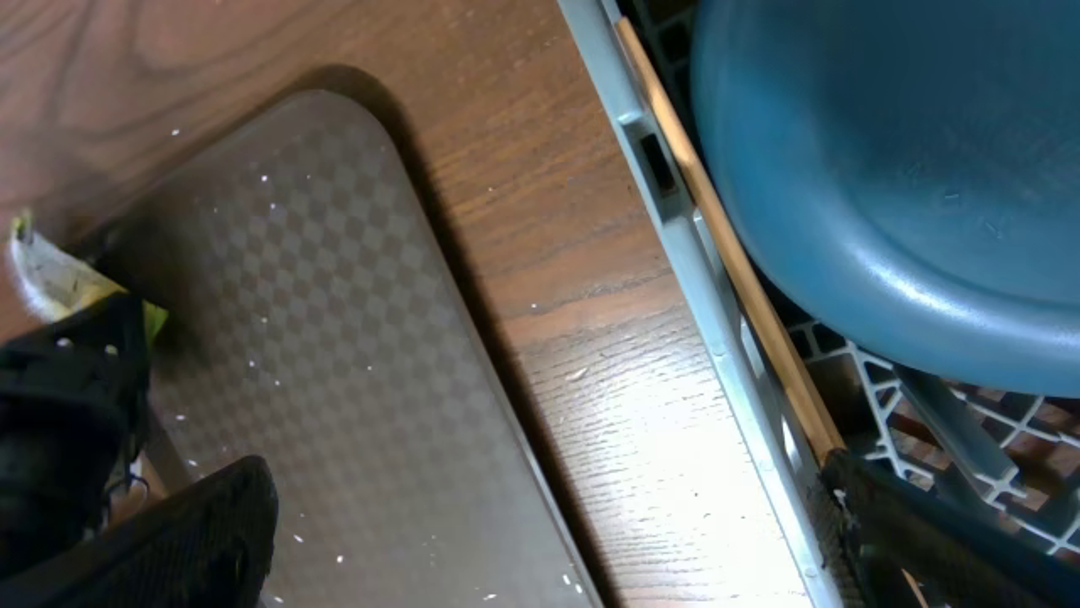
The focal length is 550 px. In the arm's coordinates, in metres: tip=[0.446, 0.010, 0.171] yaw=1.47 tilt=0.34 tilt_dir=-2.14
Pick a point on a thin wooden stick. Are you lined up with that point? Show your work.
Thin wooden stick: pixel (822, 436)
Going straight down, the gripper lands at: (651, 276)
Gap right in the picture ~ 0.070 m
Gap up in the picture ~ -0.041 m
Picture right, in the arm's axes = (cos(yaw), sin(yaw)) = (cos(1.47), sin(1.47)) = (0.101, 0.995)
Picture up, in the arm's axes = (-sin(yaw), cos(yaw)) = (-0.995, 0.101)
Move = gap right * picture right + gap up * picture up = 0.070 * (0.101, 0.995) + (-0.041) * (-0.995, 0.101) = (0.048, 0.066) m
Goal = tip + move = (0.446, 0.010) + (0.048, 0.066) = (0.494, 0.076) m
Distance to move = sqrt(0.048**2 + 0.066**2) = 0.082 m
Lined up (within 0.02 m)? 0.082 >= 0.02, so no
